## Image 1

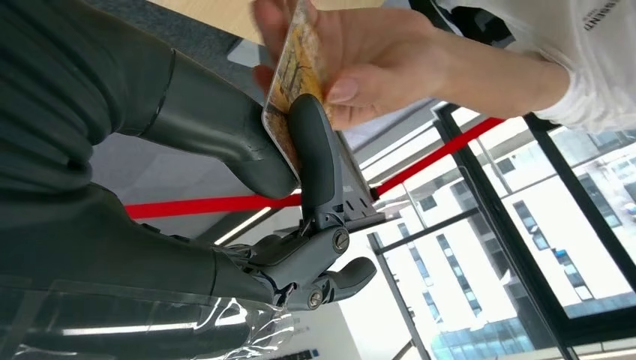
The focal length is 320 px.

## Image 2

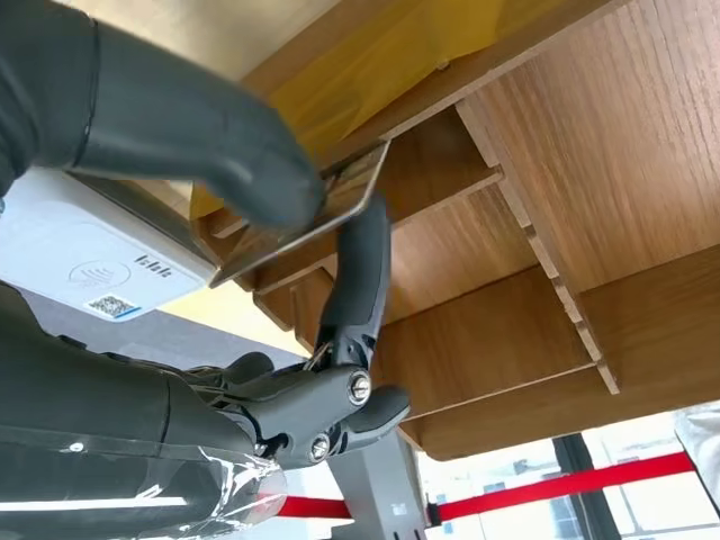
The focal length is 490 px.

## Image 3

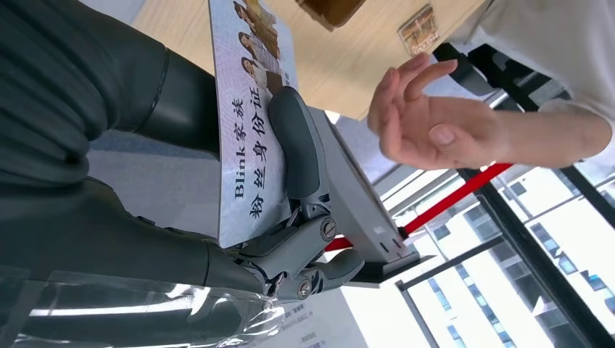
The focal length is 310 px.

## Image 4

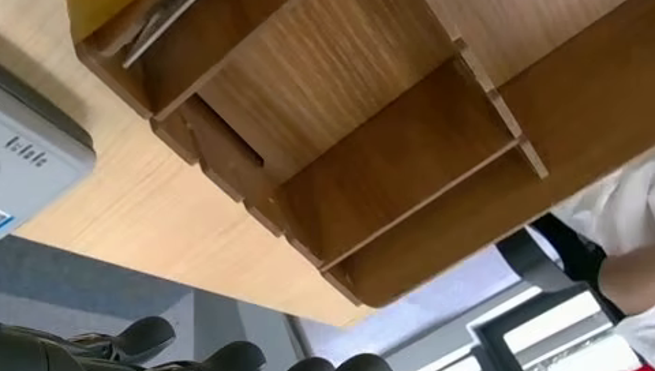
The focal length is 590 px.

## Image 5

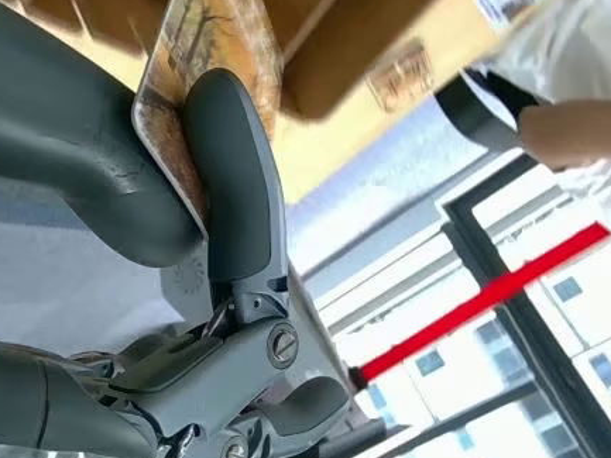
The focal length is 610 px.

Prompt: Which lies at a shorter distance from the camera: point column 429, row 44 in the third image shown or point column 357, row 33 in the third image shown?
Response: point column 357, row 33 in the third image shown

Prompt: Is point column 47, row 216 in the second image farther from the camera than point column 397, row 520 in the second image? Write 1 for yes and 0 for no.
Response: 0

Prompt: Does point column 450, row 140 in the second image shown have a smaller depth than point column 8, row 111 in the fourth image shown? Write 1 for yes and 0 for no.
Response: 1

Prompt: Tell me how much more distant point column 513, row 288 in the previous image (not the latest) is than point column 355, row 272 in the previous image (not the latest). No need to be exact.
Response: 10 ft

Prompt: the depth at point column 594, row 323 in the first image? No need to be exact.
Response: 9 ft

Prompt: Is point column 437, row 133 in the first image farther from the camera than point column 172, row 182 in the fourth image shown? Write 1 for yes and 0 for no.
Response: 1

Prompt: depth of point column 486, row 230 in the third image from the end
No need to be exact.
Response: 11 ft

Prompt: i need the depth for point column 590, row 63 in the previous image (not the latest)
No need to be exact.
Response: 1 ft

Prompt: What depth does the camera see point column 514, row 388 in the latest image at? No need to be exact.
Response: 12 ft

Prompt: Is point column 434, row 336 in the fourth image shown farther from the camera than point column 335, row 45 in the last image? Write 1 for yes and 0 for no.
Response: 1

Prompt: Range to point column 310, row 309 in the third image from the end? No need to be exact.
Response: 11 ft

